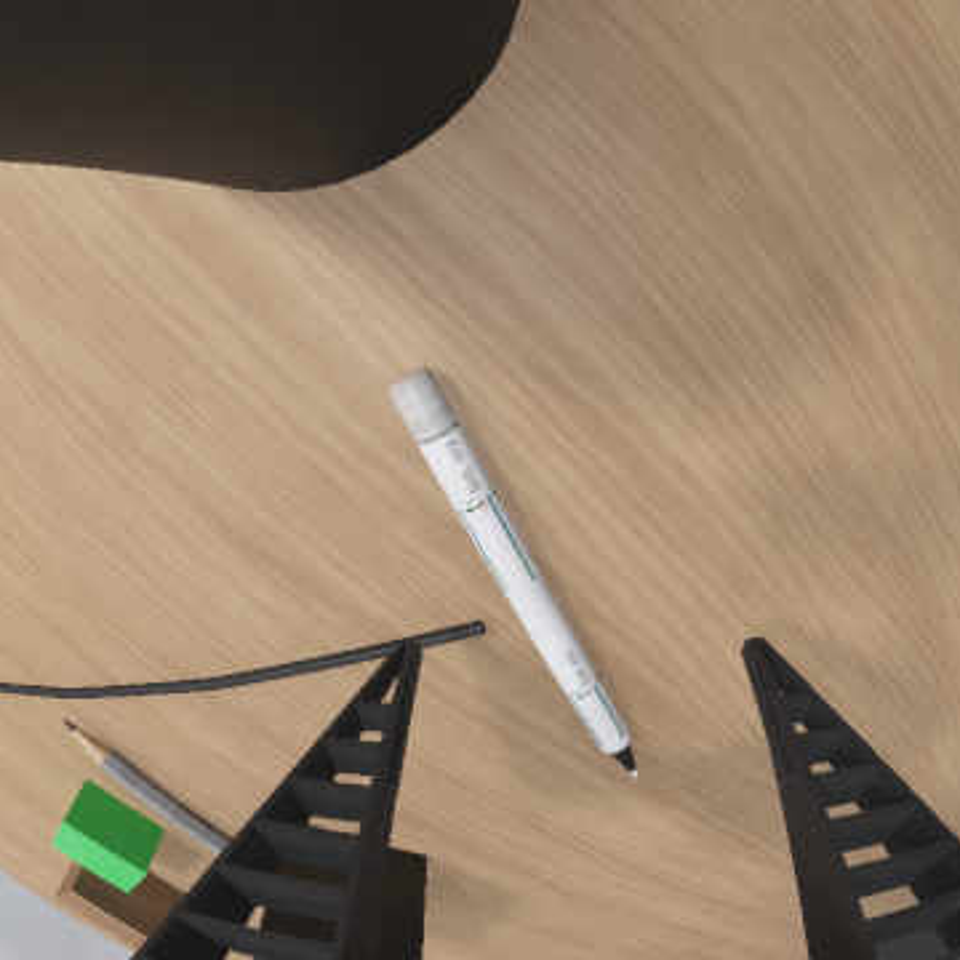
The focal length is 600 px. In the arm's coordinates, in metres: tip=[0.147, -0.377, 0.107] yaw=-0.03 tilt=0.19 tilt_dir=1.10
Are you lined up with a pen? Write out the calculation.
Pen: pixel (508, 556)
Where the gripper would land: (573, 599)
Offset right in the picture: about -0.016 m
Offset up in the picture: about 0.019 m
Picture right, in the arm's axes = (cos(yaw), sin(yaw)) = (cos(-0.03), sin(-0.03)) = (1.000, -0.030)
Picture up, in the arm's axes = (-sin(yaw), cos(yaw)) = (0.030, 1.000)
Move = offset right * picture right + offset up * picture up = -0.016 * (1.000, -0.030) + 0.019 * (0.030, 1.000) = (-0.015, 0.019) m
Target = tip + move = (0.147, -0.377) + (-0.015, 0.019) = (0.132, -0.358) m
Length of the move = sqrt((-0.015)^2 + 0.019^2) = 0.024 m
Lined up (within 0.02 m)? 0.024 >= 0.02, so no
